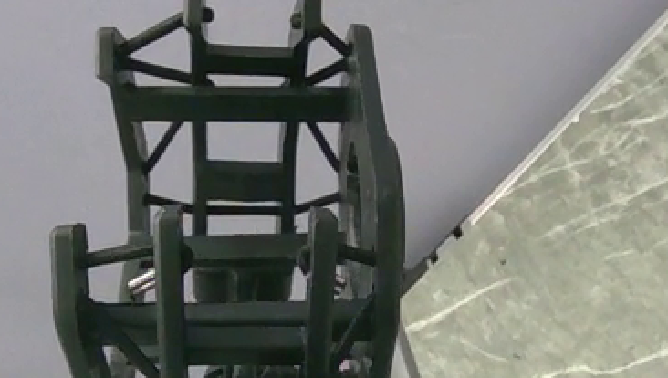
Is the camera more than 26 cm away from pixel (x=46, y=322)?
yes
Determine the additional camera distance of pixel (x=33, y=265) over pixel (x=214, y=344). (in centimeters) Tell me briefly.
Roughly 48.2 cm.
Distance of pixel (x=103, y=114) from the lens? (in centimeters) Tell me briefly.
53.9 cm or so.
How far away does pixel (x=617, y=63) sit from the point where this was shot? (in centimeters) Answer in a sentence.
It's 55.5 cm away.
